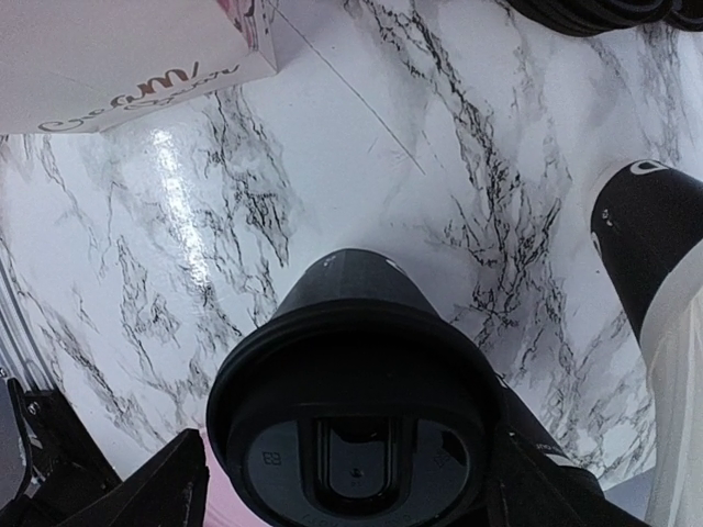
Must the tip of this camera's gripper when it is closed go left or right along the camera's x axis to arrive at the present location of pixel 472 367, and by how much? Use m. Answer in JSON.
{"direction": "right", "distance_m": 0.031}

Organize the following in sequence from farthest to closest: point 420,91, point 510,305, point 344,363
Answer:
point 510,305 > point 420,91 > point 344,363

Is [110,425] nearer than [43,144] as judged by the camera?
No

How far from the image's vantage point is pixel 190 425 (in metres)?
0.236

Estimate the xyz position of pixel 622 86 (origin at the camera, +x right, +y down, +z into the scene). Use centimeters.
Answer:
(16.4, -10.3, 16.4)

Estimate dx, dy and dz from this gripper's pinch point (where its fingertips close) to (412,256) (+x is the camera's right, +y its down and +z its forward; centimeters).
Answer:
(3.6, -5.4, 10.4)

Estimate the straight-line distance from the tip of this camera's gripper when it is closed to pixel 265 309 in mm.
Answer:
125

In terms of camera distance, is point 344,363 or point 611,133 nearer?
point 344,363

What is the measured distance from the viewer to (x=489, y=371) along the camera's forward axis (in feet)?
0.291

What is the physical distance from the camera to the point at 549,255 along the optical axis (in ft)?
0.641

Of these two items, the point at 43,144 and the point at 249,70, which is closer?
the point at 249,70

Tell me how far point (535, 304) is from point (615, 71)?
15.0 centimetres

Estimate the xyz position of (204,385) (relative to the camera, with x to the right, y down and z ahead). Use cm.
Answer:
(-8.9, 8.1, 22.5)

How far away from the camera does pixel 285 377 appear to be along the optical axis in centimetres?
8.0

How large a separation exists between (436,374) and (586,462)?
0.959ft

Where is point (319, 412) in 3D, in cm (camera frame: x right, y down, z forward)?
(-0.5, 3.0, 7.2)

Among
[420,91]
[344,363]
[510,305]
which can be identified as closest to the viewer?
[344,363]

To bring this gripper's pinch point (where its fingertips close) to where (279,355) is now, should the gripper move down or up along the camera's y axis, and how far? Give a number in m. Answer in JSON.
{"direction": "up", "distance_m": 0.029}

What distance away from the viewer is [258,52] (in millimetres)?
126

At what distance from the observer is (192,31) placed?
0.087 m

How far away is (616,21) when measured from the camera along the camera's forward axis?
0.104 meters

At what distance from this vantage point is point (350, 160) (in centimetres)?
18.3

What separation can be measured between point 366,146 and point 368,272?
7.5cm

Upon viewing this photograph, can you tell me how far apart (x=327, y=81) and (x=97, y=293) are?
189 mm

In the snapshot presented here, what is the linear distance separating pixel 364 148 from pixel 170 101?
10.0 cm

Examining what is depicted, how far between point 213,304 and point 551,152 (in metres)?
0.207

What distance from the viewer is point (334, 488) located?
0.279 ft
